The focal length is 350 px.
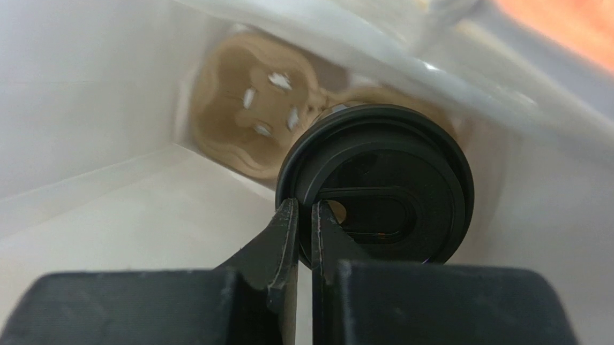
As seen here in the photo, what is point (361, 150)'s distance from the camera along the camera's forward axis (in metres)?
0.138

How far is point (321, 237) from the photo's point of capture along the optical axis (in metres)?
0.100

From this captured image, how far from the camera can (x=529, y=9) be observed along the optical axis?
271mm

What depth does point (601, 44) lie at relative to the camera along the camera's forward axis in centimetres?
26.6

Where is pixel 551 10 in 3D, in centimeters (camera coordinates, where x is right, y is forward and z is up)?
(19.2, 26.9, 12.7)

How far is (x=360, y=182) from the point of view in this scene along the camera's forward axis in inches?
5.74

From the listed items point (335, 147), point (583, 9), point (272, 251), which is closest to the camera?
point (272, 251)

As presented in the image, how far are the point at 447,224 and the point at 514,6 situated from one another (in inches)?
8.92

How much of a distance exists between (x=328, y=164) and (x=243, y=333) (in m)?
0.100

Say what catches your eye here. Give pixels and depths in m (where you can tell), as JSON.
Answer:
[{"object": "lidded black cup", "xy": [384, 176], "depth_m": 0.144}, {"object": "pulp carrier", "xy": [247, 112]}]

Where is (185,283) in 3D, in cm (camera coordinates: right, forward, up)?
(-1.2, 3.3, -1.1)

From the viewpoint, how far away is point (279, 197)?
15.3 centimetres

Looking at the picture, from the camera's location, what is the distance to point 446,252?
0.151m

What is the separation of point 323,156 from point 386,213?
0.038m

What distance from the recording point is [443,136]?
14.6 cm

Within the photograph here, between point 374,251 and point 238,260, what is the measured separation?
8.3 cm

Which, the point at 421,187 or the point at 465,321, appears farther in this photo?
the point at 421,187

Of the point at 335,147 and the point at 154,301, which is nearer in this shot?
the point at 154,301
